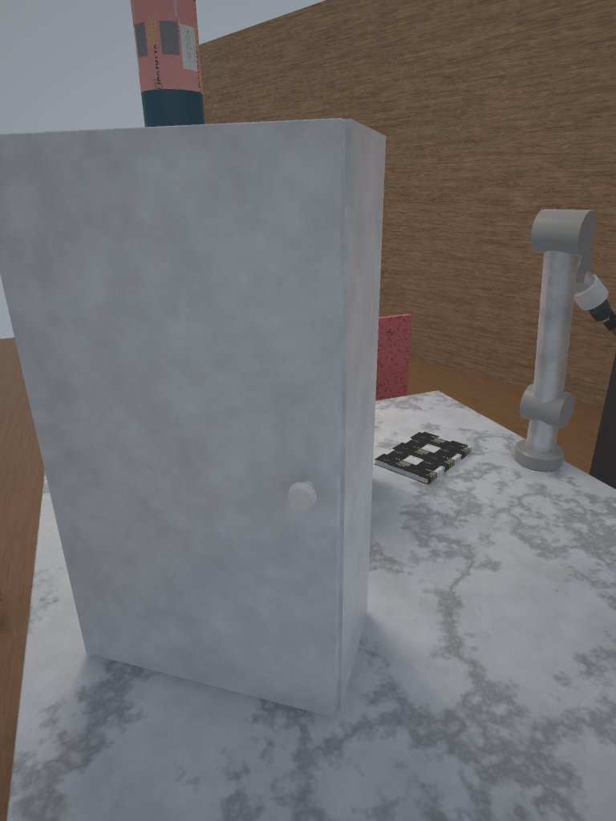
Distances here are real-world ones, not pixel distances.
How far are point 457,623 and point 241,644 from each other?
12.92 inches

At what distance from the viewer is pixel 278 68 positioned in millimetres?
4439

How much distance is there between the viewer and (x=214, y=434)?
536 mm

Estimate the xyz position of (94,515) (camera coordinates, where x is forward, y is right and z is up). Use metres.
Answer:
(0.627, -0.249, -0.122)

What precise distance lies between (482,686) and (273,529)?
361 millimetres

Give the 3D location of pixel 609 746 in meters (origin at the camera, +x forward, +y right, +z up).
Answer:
(0.605, 0.338, -0.378)

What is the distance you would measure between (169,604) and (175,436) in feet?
0.754

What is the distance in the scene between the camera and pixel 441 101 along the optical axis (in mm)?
3473

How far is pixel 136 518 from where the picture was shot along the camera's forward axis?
610 mm

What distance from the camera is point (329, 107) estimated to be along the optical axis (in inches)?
163.78

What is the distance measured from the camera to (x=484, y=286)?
359.4cm

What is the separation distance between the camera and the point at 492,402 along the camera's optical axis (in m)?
3.340

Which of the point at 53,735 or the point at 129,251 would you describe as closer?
the point at 129,251

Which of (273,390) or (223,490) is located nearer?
(273,390)

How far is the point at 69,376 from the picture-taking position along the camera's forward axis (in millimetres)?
561

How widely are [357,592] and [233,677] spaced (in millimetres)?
184

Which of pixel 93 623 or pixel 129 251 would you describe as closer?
pixel 129 251

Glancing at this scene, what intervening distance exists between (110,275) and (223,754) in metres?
0.528

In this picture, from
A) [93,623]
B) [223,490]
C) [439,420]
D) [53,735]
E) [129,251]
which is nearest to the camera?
[129,251]

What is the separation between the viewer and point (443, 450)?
4.114 ft

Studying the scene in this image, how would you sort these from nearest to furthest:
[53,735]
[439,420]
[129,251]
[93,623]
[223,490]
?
1. [129,251]
2. [223,490]
3. [53,735]
4. [93,623]
5. [439,420]

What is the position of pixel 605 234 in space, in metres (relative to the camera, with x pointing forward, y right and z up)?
(2.973, 1.644, 0.972)

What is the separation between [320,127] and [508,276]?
3.370m
